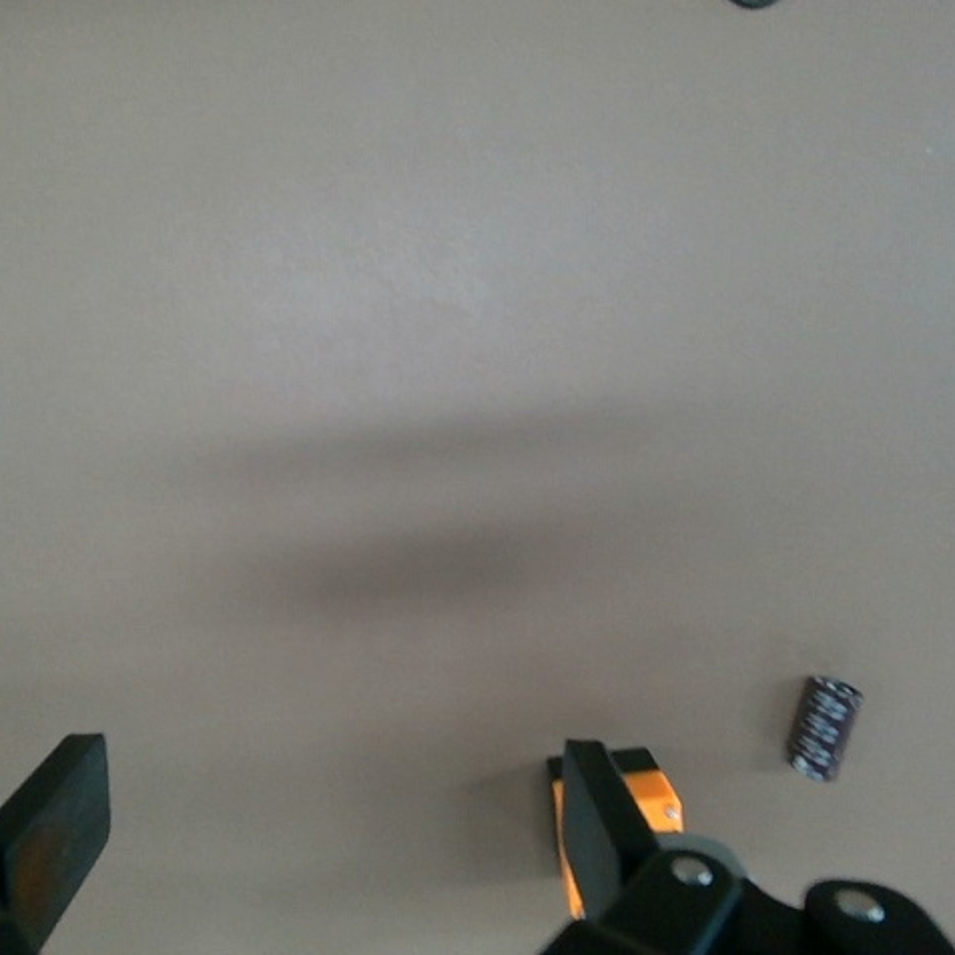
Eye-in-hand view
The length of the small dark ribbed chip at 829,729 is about 0.07 m.
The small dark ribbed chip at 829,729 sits 0.49 m from the camera.
